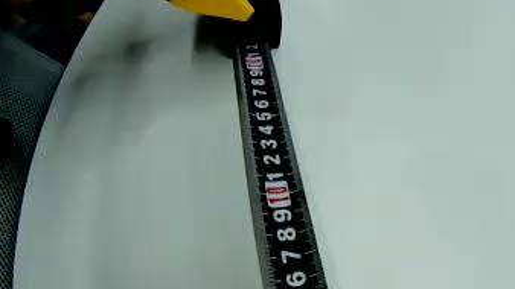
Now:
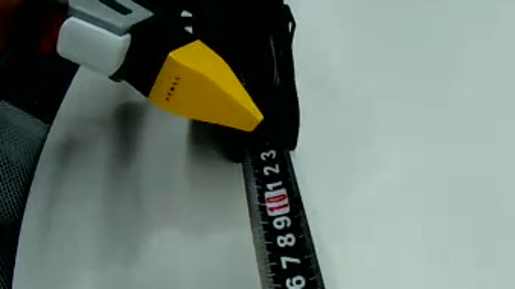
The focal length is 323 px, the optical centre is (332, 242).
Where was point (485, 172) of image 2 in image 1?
[435, 69]
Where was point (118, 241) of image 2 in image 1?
[126, 131]
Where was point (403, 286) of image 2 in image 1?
[363, 140]
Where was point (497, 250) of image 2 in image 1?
[447, 120]
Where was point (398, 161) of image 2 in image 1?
[360, 60]
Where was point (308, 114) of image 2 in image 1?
[287, 34]
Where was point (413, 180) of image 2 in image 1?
[372, 72]
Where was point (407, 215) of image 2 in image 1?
[367, 93]
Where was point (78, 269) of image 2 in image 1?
[87, 160]
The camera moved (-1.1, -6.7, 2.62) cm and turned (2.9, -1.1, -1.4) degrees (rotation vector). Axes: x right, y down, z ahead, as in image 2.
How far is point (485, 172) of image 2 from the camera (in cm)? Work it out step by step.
Same point in image 1: (435, 69)
Lens distortion: too large to triangulate
Depth ≈ 16.9 cm
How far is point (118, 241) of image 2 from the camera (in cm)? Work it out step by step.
Same point in image 1: (126, 131)
Lens distortion: too large to triangulate
Depth ≈ 15.3 cm
